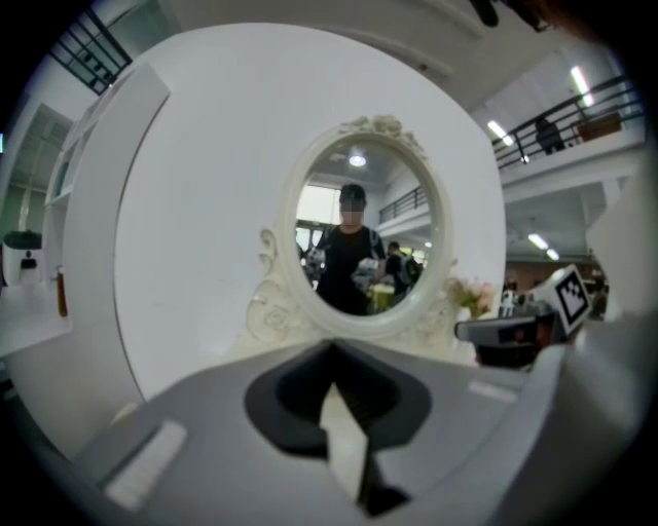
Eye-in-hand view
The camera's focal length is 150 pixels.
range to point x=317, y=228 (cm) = 42
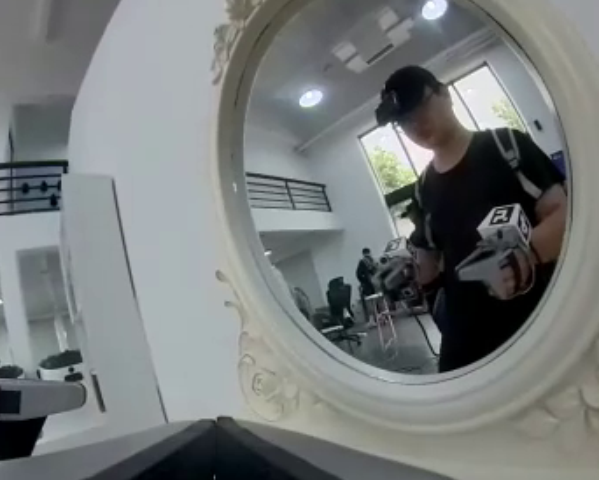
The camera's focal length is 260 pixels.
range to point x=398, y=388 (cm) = 30
